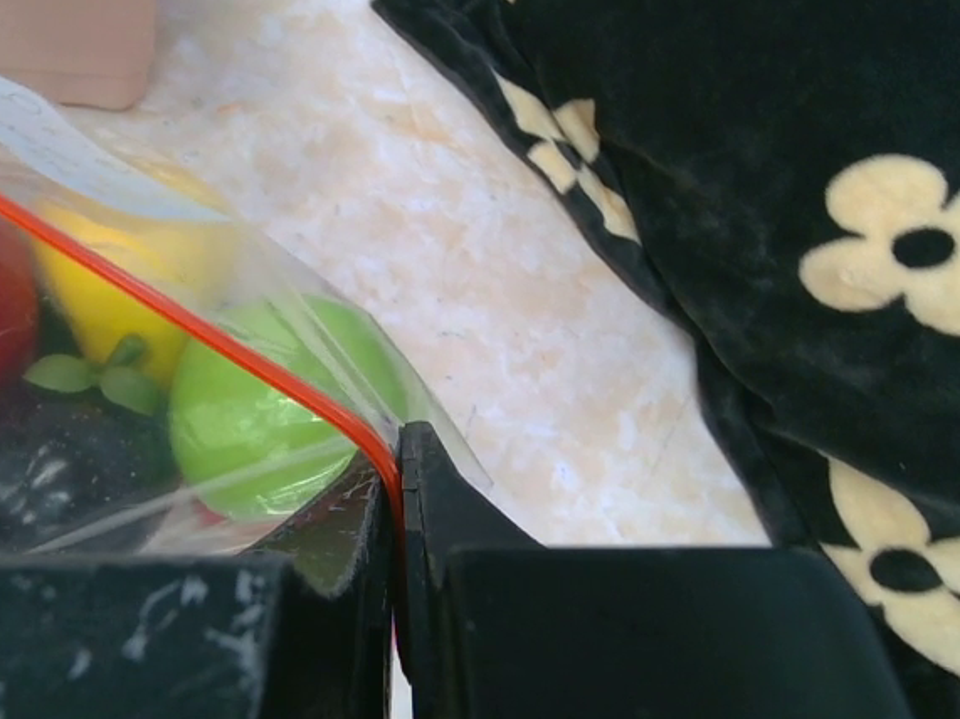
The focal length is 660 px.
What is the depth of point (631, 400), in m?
0.434
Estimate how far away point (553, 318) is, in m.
0.434
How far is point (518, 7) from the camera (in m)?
0.477
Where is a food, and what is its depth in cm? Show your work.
Position in the image: (64, 449)
Edge pixels: (21, 378), (83, 527)
Apparent size = √((83 - 21)² + (527 - 378)²) = 161 px
Physical size ≈ 4.8 cm
Depth = focal length × physical size / apparent size = 660 × 4.8 / 161 = 19.7 cm
